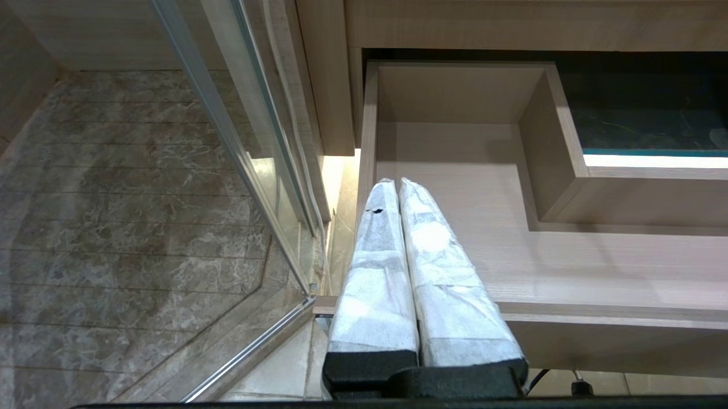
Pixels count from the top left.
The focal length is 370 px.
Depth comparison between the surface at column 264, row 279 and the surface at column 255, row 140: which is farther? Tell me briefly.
the surface at column 264, row 279
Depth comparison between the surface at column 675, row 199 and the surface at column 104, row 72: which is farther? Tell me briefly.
the surface at column 104, row 72
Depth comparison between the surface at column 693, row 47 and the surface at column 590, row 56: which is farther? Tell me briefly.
the surface at column 590, row 56
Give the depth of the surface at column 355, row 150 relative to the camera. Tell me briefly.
0.672 m.
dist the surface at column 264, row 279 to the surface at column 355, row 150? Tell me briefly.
Looks like 0.319 m.
